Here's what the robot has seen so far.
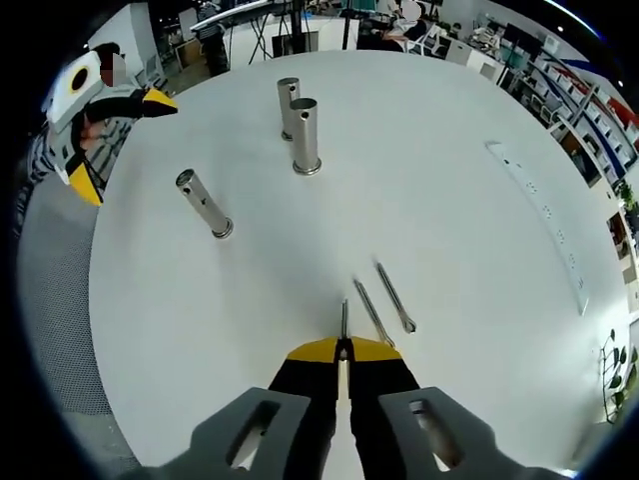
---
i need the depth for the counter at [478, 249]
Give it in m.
0.154 m
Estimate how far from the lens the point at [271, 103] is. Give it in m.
0.235 m
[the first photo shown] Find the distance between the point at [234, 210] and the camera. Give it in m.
0.161 m
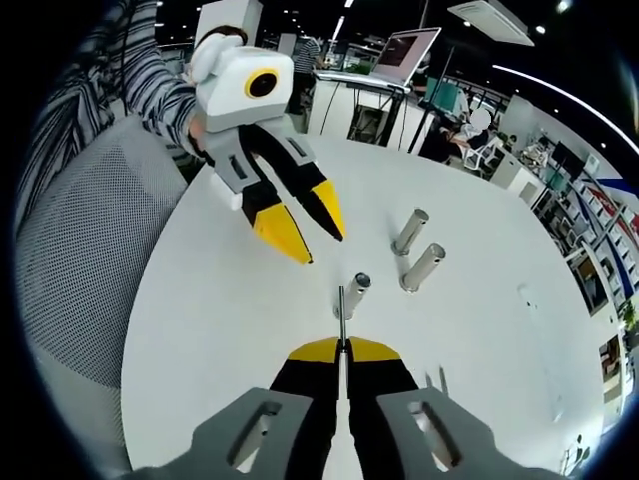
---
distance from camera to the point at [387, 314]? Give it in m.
0.205 m
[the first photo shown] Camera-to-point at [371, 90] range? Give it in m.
0.259 m
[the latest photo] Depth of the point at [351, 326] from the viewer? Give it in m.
0.189 m
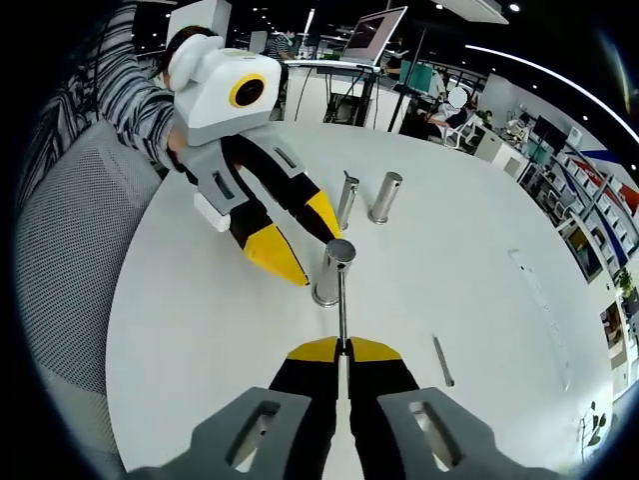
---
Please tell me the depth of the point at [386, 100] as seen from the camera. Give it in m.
1.588 m
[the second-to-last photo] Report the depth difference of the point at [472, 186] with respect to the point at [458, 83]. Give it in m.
-2.657 m
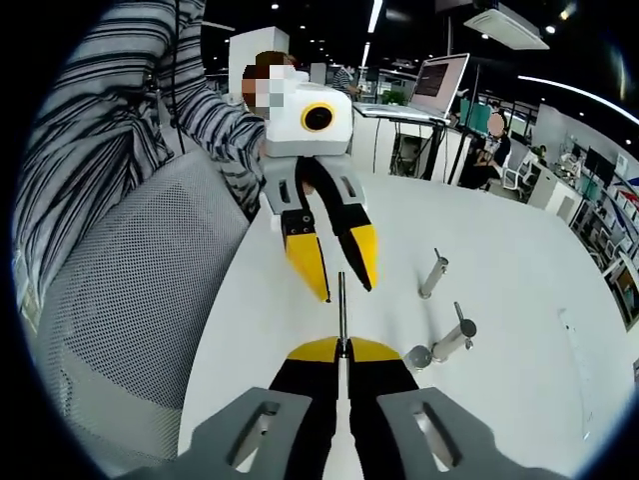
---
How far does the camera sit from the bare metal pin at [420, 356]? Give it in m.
0.133 m
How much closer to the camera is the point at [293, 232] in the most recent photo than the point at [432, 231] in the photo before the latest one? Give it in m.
0.127 m
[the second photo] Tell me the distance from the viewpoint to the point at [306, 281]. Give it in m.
0.213 m
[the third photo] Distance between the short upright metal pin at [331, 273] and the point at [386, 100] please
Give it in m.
2.049 m
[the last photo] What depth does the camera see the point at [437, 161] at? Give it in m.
1.758 m
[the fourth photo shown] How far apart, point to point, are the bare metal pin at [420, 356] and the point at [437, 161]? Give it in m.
2.085 m
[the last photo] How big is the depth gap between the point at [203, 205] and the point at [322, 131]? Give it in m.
0.109 m
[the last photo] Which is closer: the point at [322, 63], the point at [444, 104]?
the point at [444, 104]
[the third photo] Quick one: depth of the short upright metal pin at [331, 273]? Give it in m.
0.142 m
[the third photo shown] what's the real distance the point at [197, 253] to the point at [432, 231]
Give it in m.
0.292 m
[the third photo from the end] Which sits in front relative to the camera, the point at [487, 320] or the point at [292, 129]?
the point at [292, 129]
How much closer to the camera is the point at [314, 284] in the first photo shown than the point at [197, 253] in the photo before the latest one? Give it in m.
0.046 m
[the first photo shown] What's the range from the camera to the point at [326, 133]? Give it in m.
0.204 m
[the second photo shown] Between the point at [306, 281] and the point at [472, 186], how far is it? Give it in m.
0.583 m
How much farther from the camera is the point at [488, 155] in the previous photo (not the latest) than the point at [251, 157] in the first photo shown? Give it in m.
2.149 m
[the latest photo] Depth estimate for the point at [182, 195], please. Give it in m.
0.236 m
